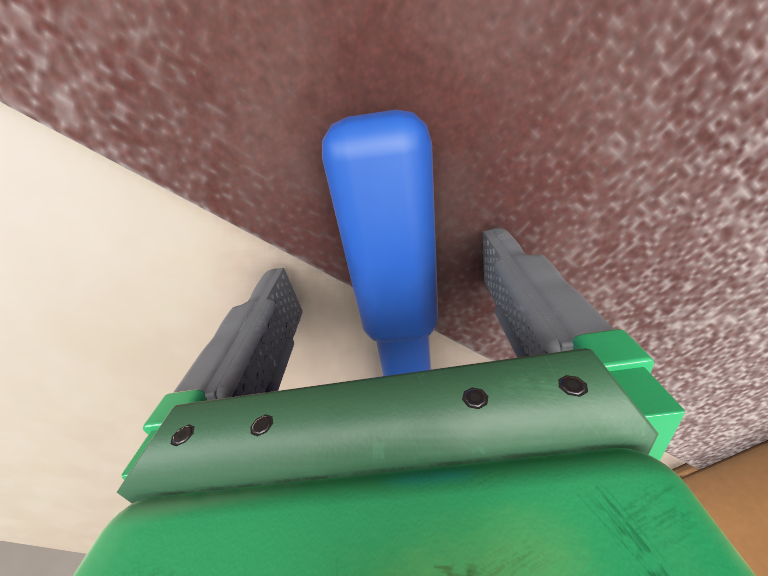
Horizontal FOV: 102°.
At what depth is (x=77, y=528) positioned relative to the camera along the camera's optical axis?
1.058 feet

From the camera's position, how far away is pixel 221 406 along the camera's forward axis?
0.07 meters

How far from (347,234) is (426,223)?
2.9 cm

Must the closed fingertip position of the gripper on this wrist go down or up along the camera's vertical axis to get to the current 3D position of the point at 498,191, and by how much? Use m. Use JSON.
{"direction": "up", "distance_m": 0.034}

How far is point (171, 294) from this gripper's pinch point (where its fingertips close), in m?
0.12

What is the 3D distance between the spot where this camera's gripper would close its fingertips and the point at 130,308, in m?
0.14

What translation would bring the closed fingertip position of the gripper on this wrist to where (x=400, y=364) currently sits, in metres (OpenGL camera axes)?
(0.008, -0.046, -0.007)

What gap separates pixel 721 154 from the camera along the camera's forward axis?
0.13 metres

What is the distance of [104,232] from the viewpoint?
0.479ft

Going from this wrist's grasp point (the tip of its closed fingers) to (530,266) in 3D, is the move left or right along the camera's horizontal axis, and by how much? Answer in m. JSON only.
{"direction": "right", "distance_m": 0.050}

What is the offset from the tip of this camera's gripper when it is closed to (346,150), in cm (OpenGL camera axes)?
(-1.2, 3.6, 5.7)

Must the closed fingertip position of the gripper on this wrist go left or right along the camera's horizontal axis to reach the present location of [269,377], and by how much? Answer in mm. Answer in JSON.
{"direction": "left", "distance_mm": 45}

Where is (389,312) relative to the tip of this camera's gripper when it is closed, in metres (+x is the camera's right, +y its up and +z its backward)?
(0.002, -0.017, 0.018)

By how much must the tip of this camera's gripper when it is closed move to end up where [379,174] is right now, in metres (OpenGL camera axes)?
(-0.002, 0.030, 0.054)

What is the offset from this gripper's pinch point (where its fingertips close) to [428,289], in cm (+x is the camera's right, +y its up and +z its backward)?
(1.8, -0.7, 2.3)

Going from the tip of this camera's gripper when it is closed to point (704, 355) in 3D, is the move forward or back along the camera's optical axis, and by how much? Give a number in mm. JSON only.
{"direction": "forward", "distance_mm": 38}

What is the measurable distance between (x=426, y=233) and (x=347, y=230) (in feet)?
0.10

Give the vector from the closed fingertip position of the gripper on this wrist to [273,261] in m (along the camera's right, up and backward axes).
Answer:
(-0.057, 0.007, -0.003)

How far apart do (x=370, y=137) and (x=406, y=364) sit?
0.357 feet

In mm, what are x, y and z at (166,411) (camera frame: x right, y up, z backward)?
(-59, -33, -83)
